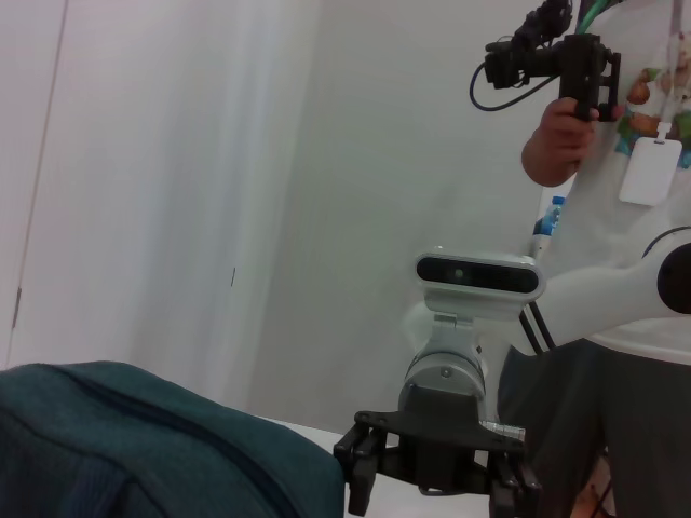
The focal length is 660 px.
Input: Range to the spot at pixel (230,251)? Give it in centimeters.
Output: 138.5 centimeters
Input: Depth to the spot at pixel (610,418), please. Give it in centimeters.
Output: 111.6 centimeters
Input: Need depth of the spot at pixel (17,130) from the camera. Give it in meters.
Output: 0.645 meters
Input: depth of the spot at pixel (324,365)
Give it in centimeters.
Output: 180.5 centimeters
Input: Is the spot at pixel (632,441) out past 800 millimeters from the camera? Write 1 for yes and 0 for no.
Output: 1
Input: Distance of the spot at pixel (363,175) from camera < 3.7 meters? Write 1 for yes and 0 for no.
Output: 1
